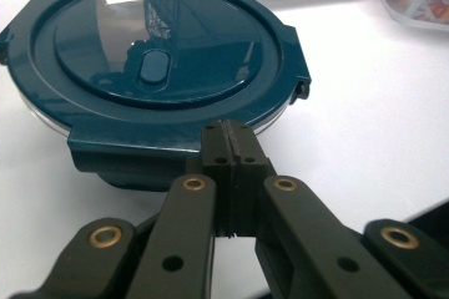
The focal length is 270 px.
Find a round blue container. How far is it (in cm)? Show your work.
Pixel: (154, 66)
Edges: (23, 94), (307, 94)
Apparent size = 307 − 23 = 284 px
Real size ≈ 14.6 cm
Depth = focal length × real size ÷ apparent size = 270 × 14.6 ÷ 284 = 13.9 cm
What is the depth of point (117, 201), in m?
0.157
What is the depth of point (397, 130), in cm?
21.9
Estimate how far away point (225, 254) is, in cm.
14.6
